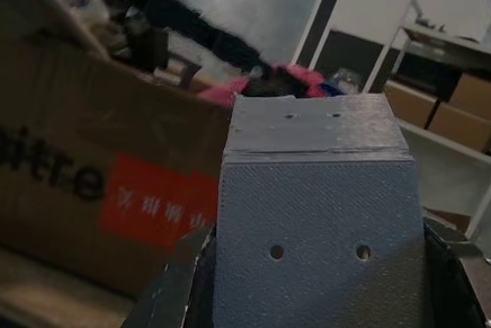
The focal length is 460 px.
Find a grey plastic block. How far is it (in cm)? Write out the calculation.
Pixel: (321, 283)
Opposite edges: (217, 230), (421, 230)
Apparent size = 421 - 217 = 204 px
Real size ≈ 4.3 cm
Depth = focal length * real size / apparent size = 460 * 4.3 / 204 = 9.7 cm
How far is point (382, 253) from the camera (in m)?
0.09
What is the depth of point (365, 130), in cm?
11.2
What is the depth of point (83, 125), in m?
0.37
